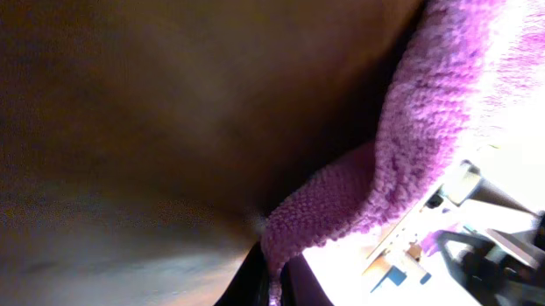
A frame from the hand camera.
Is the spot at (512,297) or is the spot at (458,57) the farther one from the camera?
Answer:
spot at (512,297)
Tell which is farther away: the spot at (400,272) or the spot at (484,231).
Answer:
spot at (400,272)
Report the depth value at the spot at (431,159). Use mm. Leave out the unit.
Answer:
92
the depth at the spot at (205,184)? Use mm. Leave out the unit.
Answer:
61
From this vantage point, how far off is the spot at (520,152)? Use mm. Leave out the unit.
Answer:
911
